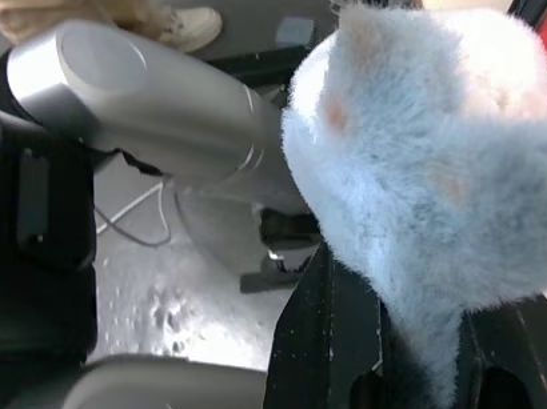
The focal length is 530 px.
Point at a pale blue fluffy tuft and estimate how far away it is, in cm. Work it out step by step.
Pixel: (448, 155)
Endpoints: (350, 3), (530, 296)
Apparent size = √((530 - 350)² + (296 - 3)²) = 344 px
Actual size ≈ 4.0 cm
Depth = focal length × actual size / apparent size = 530 × 4.0 / 344 = 6.2 cm
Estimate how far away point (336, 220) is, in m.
0.072
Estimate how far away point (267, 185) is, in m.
0.471
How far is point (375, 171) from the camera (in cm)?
6.3
